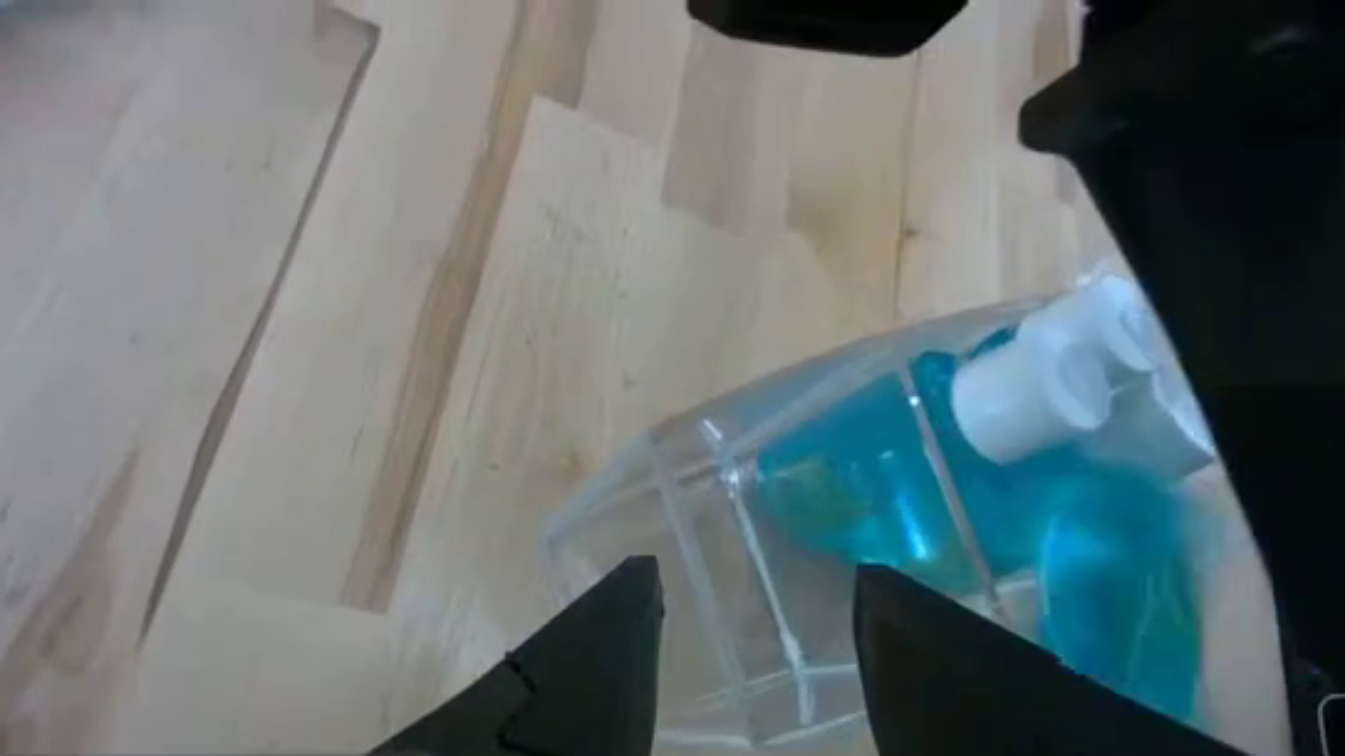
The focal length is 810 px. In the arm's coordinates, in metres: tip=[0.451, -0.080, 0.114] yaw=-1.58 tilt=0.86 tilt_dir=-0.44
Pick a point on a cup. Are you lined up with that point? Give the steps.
Cup: at (729, 558)
Where the gripper would land if it went straight down: (551, 683)
Offset right in the image ≈ 0.046 m
Offset up in the image ≈ 0.034 m
Image right, in the arm's axes = (cos(yaw), sin(yaw)) = (cos(-1.58), sin(-1.58)) = (-0.009, -1.000)
Image up, in the arm's axes = (-sin(yaw), cos(yaw)) = (1.000, -0.009)
Move = offset right × image right + offset up × image up = 0.046 × (-0.009, -1.000) + 0.034 × (1.000, -0.009) = (0.034, -0.046) m
New position = tip + move = (0.451, -0.080) + (0.034, -0.046) = (0.485, -0.126) m
Length of the move = √(0.034² + (-0.046)²) = 0.057 m
Lined up (within 0.02 m)? 0.057 ≥ 0.02, so no
